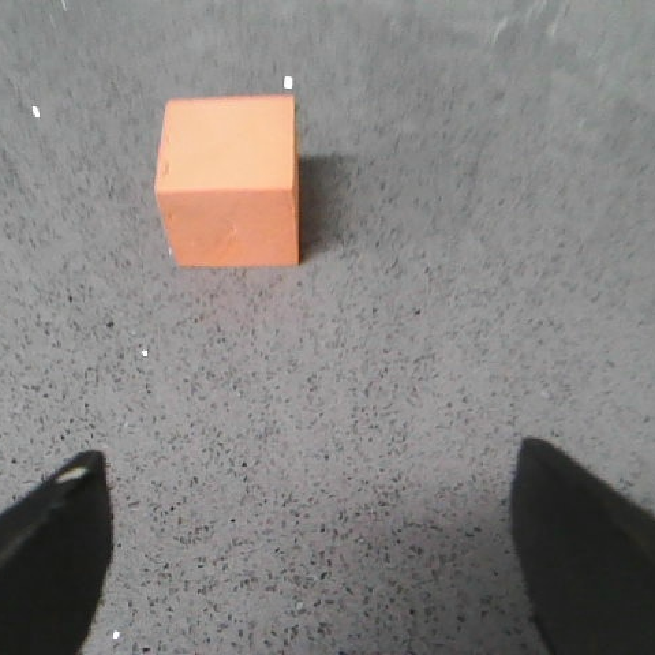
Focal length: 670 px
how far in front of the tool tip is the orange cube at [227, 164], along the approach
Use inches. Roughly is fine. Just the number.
8
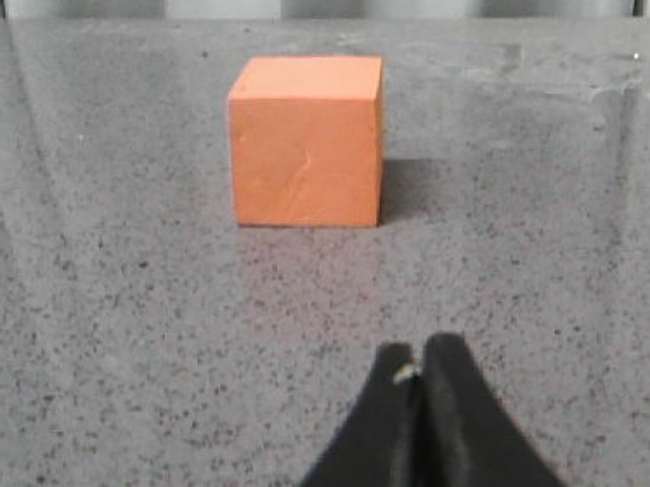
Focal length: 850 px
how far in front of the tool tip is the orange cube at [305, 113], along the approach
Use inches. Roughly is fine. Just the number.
9
